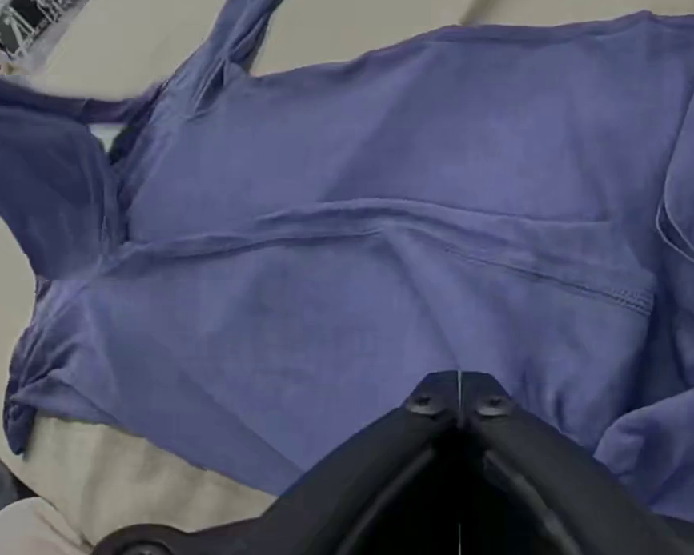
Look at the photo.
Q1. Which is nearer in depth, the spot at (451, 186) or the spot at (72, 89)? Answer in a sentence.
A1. Out of the spot at (451, 186) and the spot at (72, 89), closest to the camera is the spot at (451, 186).

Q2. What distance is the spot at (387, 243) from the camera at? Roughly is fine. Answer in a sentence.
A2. The camera sees the spot at (387, 243) at a depth of 205 millimeters.

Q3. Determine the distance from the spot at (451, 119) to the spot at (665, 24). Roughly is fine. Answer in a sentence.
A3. The distance from the spot at (451, 119) to the spot at (665, 24) is 125 millimeters.

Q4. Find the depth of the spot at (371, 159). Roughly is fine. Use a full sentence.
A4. The camera's distance to the spot at (371, 159) comes out to 230 millimeters.

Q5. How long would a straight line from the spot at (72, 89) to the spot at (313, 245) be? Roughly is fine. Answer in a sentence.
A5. The distance of the spot at (72, 89) from the spot at (313, 245) is about 744 millimeters.

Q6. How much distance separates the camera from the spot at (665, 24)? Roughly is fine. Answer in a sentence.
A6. The spot at (665, 24) appears at a camera distance of 161 millimeters.

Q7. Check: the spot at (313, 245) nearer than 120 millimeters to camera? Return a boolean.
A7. False

